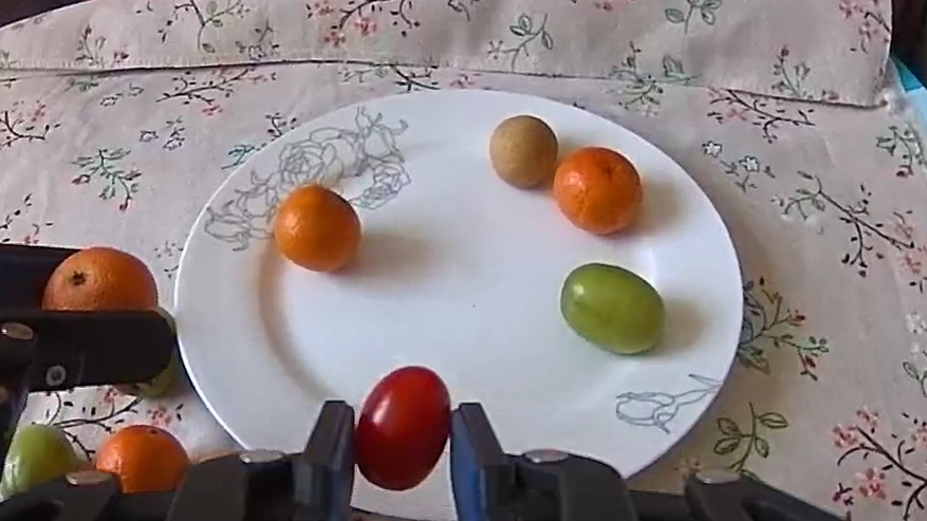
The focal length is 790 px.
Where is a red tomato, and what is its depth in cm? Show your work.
Position in the image: (404, 427)
Opposite edges: (384, 488), (423, 367)
Size in pixels = sqrt((423 - 384)^2 + (488 - 367)^2) = 127 px
Physical size ≈ 2.3 cm
Depth = focal length * physical size / size in pixels = 790 * 2.3 / 127 = 14.3 cm
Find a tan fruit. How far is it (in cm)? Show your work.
Position in the image: (522, 152)
Opposite edges: (524, 114), (524, 189)
Size in pixels = 189 - 114 = 75 px
Physical size ≈ 3.0 cm
Depth = focal length * physical size / size in pixels = 790 * 3.0 / 75 = 31.6 cm
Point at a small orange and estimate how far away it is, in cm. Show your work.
Position in the image: (316, 226)
Opposite edges: (273, 217), (362, 239)
Size in pixels = sqrt((362 - 273)^2 + (239 - 217)^2) = 92 px
Physical size ≈ 3.3 cm
Depth = focal length * physical size / size in pixels = 790 * 3.3 / 92 = 28.3 cm
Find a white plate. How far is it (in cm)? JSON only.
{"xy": [684, 372], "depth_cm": 23.9}
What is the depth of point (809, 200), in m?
0.308
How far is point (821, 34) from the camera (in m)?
0.345
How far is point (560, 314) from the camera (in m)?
0.270
